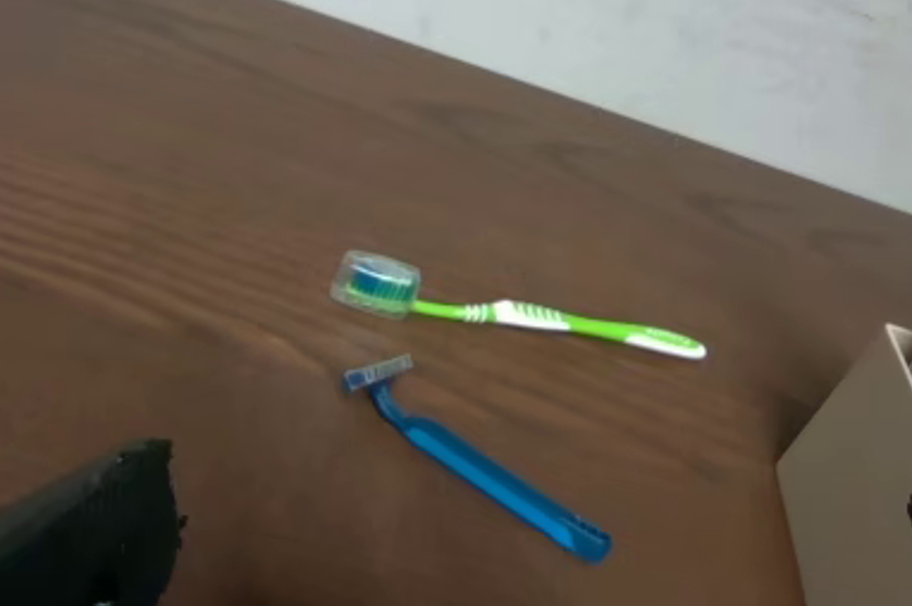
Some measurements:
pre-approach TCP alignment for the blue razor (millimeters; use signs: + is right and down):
14, 159
